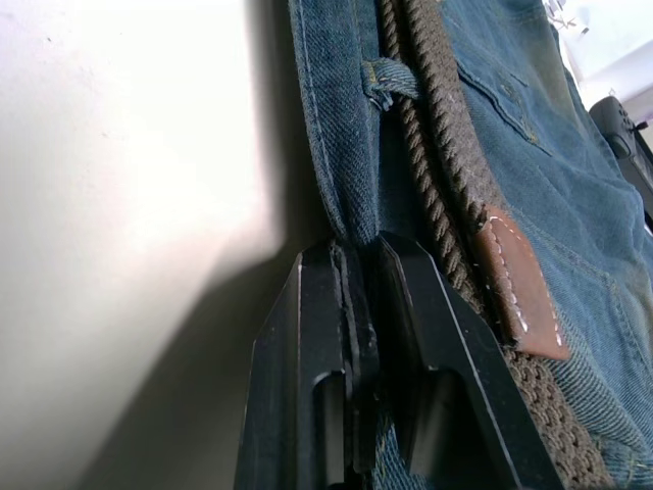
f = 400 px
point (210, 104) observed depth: 10 cm.
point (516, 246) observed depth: 9 cm.
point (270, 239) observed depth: 10 cm.
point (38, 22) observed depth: 8 cm.
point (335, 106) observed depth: 9 cm.
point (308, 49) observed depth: 10 cm.
